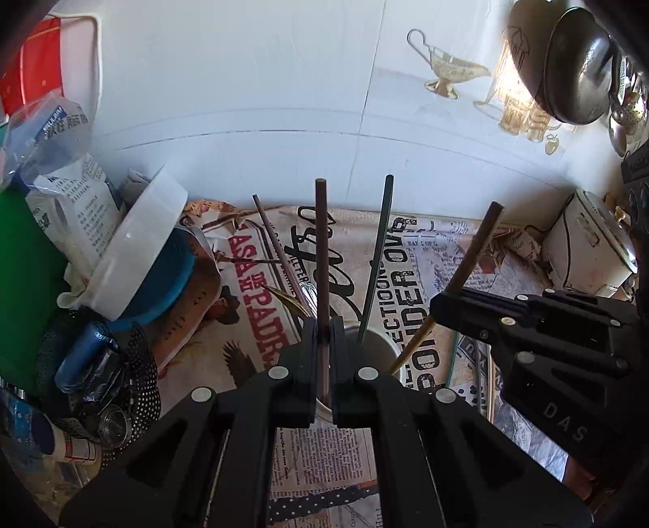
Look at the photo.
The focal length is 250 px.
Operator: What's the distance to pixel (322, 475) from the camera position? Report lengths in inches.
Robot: Looks like 7.5 in.
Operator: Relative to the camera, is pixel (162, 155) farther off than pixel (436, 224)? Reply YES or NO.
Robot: NO
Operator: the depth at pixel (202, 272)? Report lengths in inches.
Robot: Estimated at 11.5 in.
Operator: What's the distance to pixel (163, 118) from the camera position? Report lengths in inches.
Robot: Approximately 8.8 in.
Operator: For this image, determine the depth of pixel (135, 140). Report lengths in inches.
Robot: It's 9.2 in away.
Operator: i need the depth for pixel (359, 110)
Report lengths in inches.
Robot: 10.3 in.
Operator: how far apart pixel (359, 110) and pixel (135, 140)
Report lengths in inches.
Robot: About 11.8 in.
